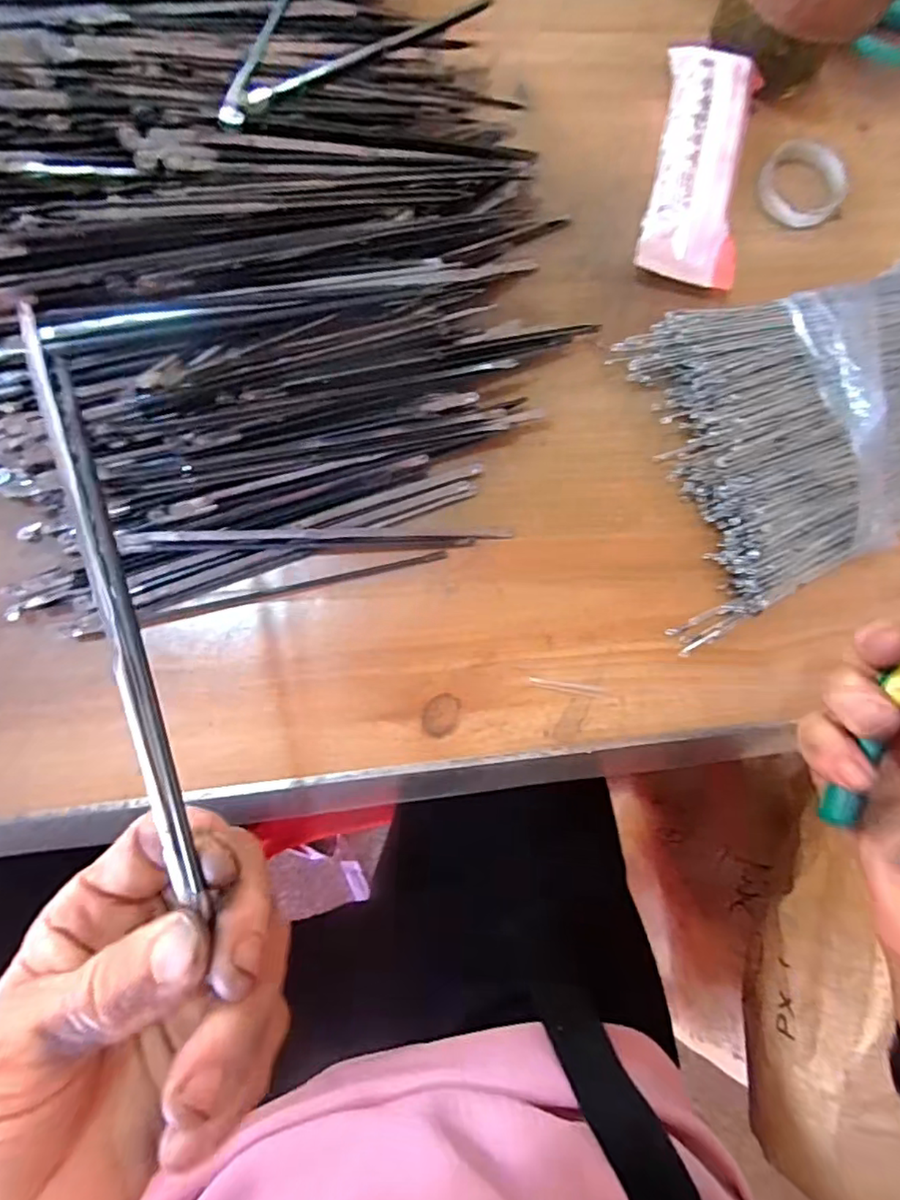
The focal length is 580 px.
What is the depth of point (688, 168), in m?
0.293
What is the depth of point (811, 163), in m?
0.319
